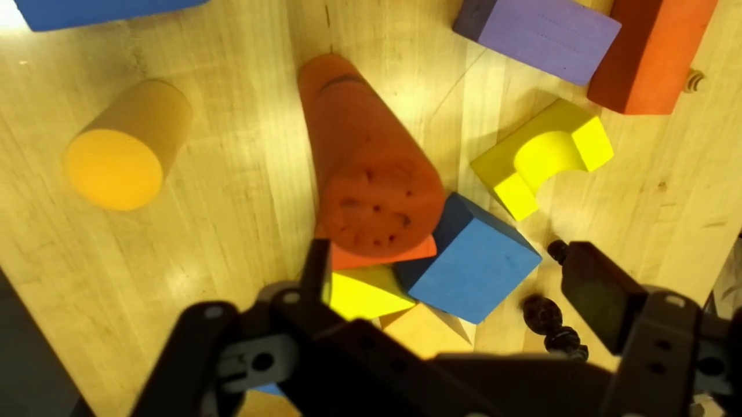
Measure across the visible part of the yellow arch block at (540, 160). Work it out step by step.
Physical size: about 7.7 cm
Endpoints: (493, 195), (599, 118)
Apparent size = sqrt((599 - 493)^2 + (195 - 118)^2) = 131 px
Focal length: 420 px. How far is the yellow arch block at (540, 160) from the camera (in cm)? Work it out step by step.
Distance from the camera = focal length * physical size / apparent size = 420 * 7.7 / 131 = 24.7 cm
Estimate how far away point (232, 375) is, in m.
0.11
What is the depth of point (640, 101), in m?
0.26
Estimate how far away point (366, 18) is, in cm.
23.9
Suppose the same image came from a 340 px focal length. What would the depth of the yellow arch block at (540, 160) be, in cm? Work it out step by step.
Distance from the camera = focal length * physical size / apparent size = 340 * 7.7 / 131 = 20.0 cm
